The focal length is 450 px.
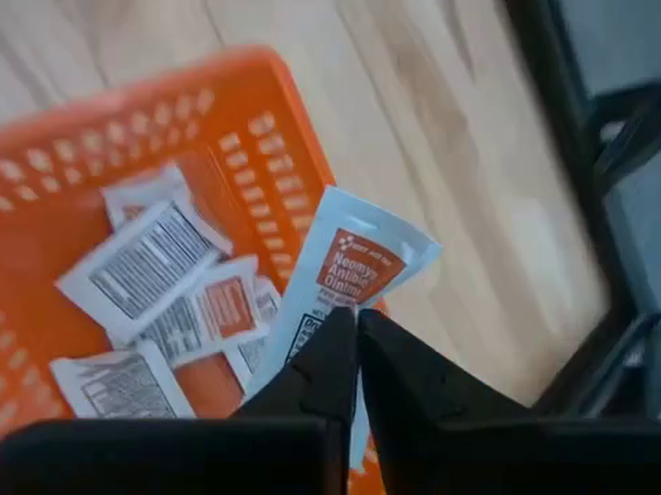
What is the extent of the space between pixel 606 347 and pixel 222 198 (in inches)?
10.69

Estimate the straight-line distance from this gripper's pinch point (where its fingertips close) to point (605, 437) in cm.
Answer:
7.5

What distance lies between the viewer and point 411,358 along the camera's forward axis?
78mm

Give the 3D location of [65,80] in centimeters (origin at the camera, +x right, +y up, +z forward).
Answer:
(-9.1, 5.7, 14.9)

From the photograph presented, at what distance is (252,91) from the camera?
5.37 inches

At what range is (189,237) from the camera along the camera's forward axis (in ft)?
0.536

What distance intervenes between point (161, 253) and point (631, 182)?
11.45 inches

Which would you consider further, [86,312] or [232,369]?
[232,369]

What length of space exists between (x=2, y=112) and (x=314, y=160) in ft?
0.338

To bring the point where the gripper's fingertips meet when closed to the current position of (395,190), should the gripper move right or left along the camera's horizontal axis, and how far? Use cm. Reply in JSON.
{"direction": "right", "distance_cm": 2.5}

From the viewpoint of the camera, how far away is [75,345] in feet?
0.489

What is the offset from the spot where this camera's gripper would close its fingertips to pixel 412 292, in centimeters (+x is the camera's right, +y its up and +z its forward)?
(3.4, -0.3, 11.6)

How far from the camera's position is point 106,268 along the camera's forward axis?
0.493 feet

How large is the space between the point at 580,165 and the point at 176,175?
0.242 m

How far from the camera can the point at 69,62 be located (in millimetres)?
150

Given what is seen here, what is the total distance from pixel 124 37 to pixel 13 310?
0.102 meters

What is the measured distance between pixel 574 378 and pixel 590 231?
0.096 metres

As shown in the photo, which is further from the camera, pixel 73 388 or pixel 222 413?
pixel 222 413

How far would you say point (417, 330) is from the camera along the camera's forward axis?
0.745ft

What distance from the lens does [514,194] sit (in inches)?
10.35

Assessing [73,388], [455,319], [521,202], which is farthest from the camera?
[521,202]

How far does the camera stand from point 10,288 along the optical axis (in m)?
0.140

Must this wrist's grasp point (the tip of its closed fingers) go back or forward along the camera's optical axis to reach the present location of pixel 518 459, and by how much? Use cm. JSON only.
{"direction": "back", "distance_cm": 7.0}

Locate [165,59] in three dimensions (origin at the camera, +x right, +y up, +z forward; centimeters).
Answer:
(-6.2, 7.1, 16.6)

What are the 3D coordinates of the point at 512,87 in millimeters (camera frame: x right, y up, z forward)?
(106, 93, 263)

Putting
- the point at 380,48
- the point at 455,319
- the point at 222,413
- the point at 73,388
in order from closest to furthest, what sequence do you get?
the point at 73,388
the point at 222,413
the point at 380,48
the point at 455,319
